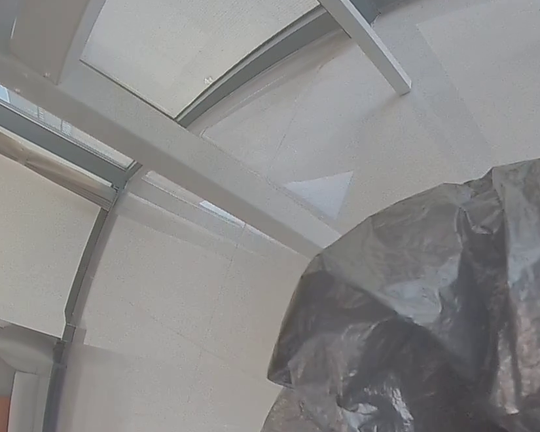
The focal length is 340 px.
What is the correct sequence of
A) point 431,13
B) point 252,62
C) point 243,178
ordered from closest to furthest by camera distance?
point 243,178 < point 431,13 < point 252,62

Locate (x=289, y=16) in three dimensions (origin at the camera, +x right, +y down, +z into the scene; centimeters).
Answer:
(2.2, -64.3, 109.8)

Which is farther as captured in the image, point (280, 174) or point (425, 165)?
point (280, 174)

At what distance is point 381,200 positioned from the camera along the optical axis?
1.527 feet

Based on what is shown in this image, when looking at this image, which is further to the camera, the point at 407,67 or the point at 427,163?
the point at 407,67

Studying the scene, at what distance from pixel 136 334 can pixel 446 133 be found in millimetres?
1065

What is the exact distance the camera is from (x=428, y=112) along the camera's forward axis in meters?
0.482

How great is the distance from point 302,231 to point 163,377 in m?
0.702

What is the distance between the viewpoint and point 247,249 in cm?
71.0

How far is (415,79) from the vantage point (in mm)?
554

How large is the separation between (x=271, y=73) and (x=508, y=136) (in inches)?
38.72

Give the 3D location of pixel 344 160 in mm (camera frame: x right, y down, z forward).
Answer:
(123, -97, 589)

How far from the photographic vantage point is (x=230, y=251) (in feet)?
2.523

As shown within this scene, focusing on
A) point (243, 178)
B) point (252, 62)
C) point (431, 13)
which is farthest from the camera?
point (252, 62)

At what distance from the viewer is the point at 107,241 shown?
100.12 inches

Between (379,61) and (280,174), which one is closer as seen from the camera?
(379,61)

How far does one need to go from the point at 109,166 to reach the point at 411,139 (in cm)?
274.1

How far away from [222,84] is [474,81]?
114.2 cm

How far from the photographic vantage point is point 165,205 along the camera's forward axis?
146.2 cm

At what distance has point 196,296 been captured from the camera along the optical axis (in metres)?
0.816

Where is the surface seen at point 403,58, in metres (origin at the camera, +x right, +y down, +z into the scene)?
(0.232, -0.317, 0.623)

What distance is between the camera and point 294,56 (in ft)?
3.719

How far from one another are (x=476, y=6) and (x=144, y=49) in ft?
4.770
